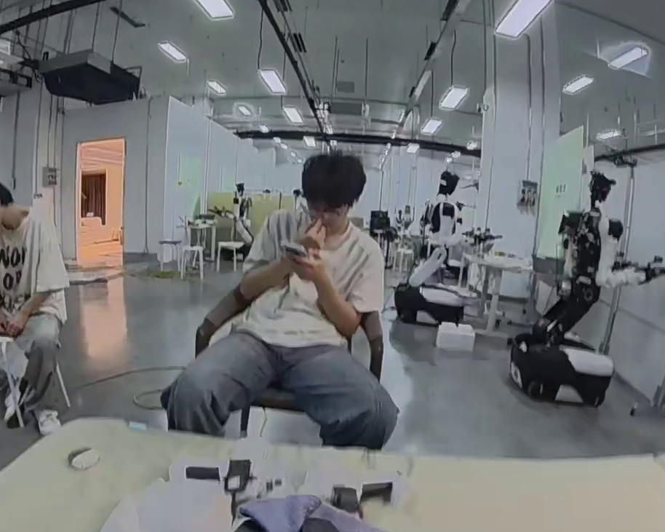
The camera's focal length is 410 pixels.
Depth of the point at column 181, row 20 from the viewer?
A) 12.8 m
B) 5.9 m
B
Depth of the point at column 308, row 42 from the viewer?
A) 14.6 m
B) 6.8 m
B
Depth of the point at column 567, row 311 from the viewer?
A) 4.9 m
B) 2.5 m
B
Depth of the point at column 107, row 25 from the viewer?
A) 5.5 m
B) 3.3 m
A
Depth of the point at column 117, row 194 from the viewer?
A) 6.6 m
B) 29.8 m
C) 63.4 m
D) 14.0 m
A
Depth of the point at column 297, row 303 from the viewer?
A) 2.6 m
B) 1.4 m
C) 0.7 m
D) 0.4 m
B
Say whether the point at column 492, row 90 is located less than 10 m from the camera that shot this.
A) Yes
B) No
A
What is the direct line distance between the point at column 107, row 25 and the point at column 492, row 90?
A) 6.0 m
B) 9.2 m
A
